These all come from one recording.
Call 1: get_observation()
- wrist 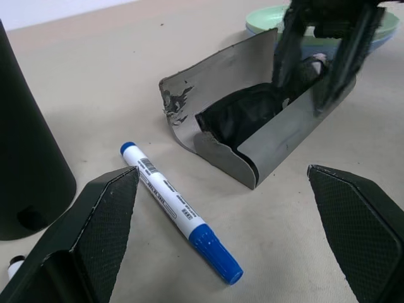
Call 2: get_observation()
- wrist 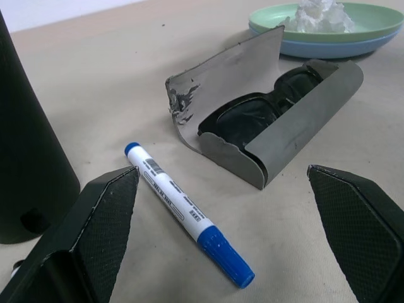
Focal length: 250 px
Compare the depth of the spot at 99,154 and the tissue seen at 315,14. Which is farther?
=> tissue seen at 315,14
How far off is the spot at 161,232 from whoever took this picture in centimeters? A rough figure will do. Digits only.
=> 15
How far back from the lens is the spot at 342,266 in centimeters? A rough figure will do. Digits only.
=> 8
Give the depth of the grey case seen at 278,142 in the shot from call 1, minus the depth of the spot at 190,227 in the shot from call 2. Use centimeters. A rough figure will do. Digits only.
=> 4
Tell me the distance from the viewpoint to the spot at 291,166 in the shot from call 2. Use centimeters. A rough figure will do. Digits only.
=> 18
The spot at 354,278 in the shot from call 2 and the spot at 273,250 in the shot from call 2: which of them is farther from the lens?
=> spot at 273,250 in the shot from call 2
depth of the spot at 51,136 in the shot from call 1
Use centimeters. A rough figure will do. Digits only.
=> 16
